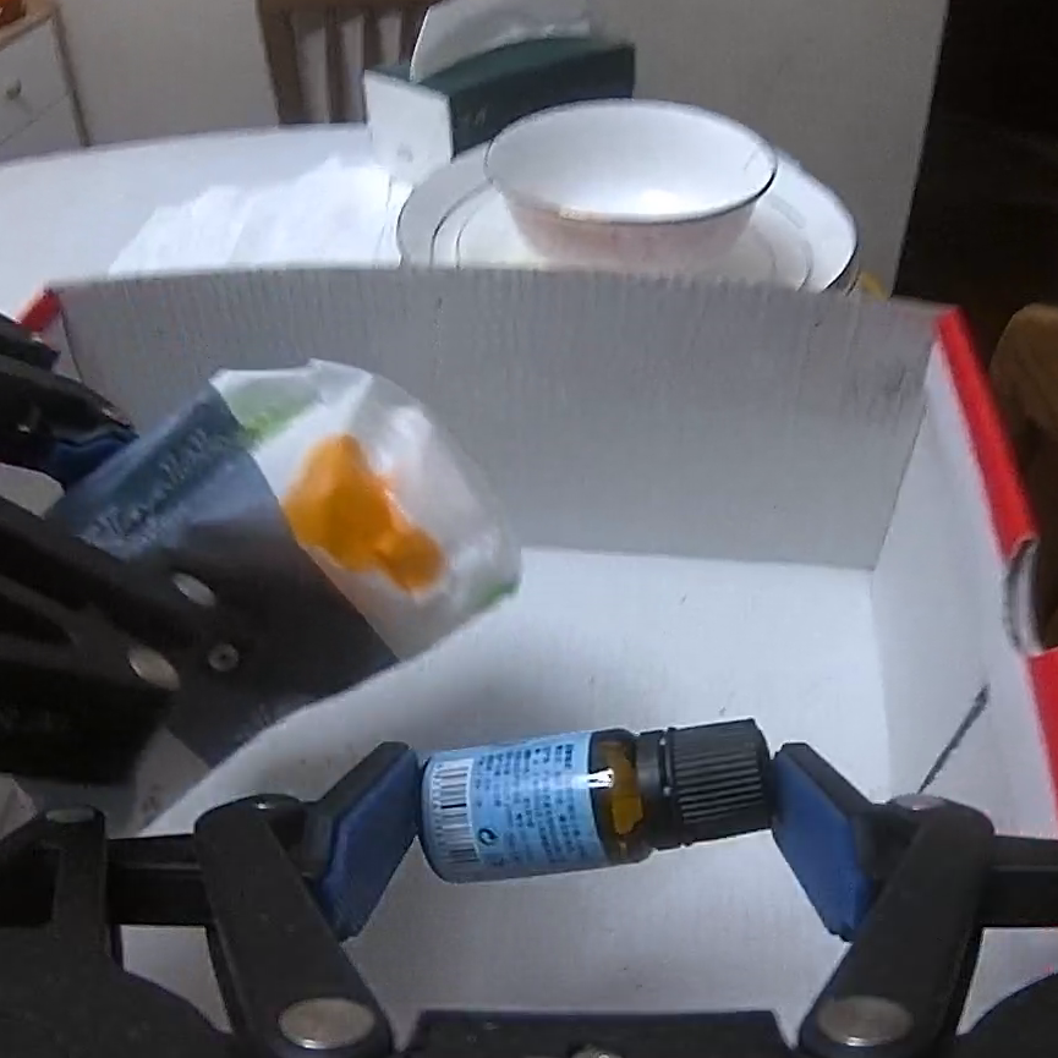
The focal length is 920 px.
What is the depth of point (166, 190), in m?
0.53
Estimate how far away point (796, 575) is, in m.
0.31
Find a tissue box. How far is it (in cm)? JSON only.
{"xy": [425, 124], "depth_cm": 46.1}
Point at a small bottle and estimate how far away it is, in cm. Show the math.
Pixel: (568, 802)
Opposite edges: (587, 733), (603, 866)
Size in pixels = sqrt((603 - 587)^2 + (866 - 733)^2) = 134 px
Real size ≈ 2.2 cm
Depth = focal length * real size / size in pixels = 920 * 2.2 / 134 = 15.1 cm
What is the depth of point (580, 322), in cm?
25.1
